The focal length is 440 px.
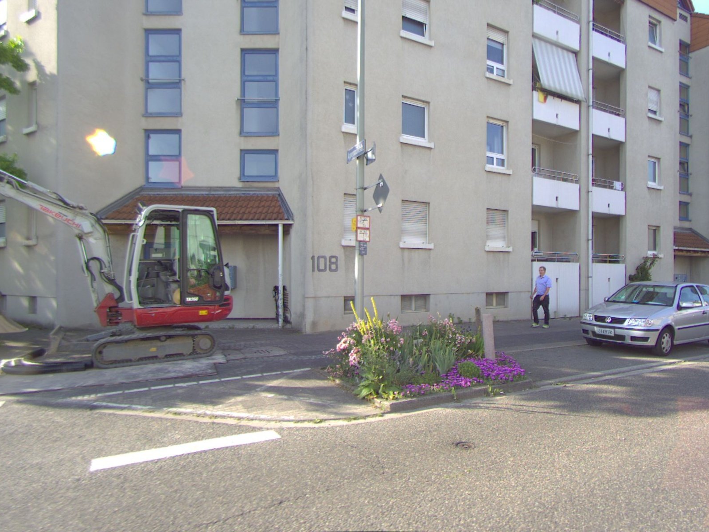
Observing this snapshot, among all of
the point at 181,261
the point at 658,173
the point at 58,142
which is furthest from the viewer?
the point at 658,173

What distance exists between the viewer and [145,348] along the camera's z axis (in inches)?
282

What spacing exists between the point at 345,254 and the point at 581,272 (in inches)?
376

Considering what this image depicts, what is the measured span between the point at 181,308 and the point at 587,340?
27.3 ft

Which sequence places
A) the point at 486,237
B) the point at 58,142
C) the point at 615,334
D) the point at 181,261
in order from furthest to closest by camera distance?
the point at 486,237, the point at 58,142, the point at 615,334, the point at 181,261

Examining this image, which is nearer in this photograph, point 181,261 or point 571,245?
point 181,261

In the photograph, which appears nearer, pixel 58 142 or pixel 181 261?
pixel 181 261

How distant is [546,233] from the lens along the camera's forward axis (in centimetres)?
1645

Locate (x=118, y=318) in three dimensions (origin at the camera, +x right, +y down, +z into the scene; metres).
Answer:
(-3.97, 0.85, 7.57)

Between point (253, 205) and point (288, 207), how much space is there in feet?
3.55

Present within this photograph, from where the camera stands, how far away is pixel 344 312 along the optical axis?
11212 millimetres

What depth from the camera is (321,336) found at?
988cm

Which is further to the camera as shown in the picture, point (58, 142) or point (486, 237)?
point (486, 237)

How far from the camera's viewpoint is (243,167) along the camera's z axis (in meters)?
14.0

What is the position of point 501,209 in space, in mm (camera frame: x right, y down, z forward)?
(4751, -1732, 13837)

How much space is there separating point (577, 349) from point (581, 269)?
812 centimetres

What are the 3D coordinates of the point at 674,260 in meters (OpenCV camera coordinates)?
(15.47, -0.26, 20.34)

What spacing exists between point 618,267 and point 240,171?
14.4 meters

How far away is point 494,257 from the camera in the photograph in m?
13.5

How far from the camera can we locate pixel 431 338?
7.12 meters

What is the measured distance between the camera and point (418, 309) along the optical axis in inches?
479

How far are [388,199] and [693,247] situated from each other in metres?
16.8

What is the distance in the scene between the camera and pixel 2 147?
12266 millimetres
